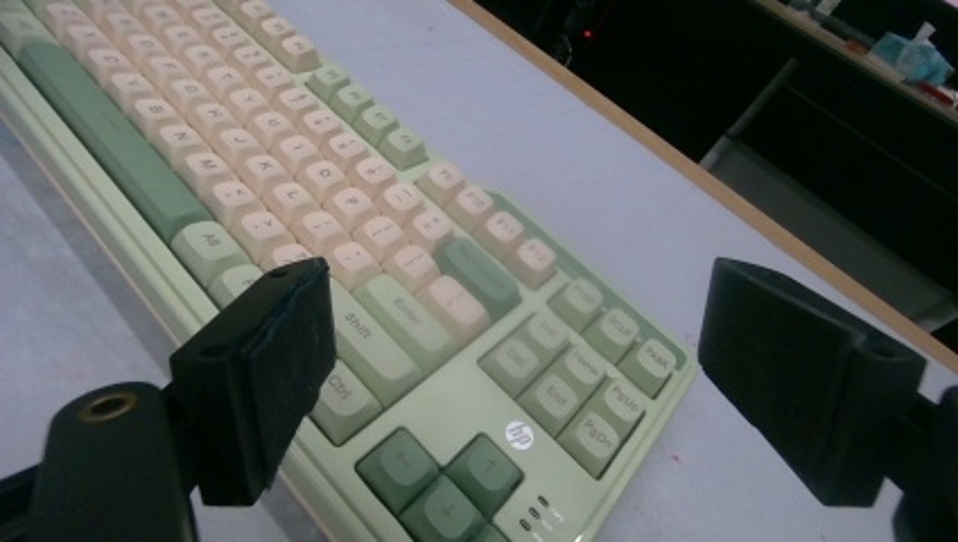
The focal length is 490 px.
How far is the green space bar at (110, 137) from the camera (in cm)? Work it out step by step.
Actual span ≈ 1.8 cm
Edge pixels: (93, 153), (129, 122)
Span in pixels = √((129 - 93)² + (153 - 122)²) = 48 px
Distance = focal length × actual span / span in pixels = 490 × 1.8 / 48 = 18.4 cm
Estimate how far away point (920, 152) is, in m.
1.270
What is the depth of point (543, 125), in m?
0.390
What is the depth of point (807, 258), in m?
0.422
